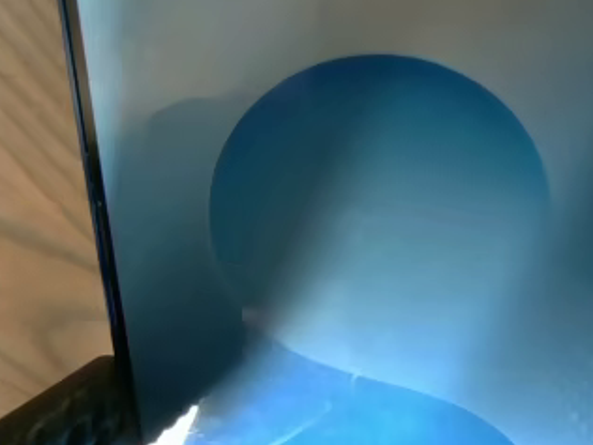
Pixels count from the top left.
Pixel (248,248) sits 8 cm from the camera.
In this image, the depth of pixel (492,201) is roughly 8 cm.
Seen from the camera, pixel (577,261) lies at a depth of 8 cm.
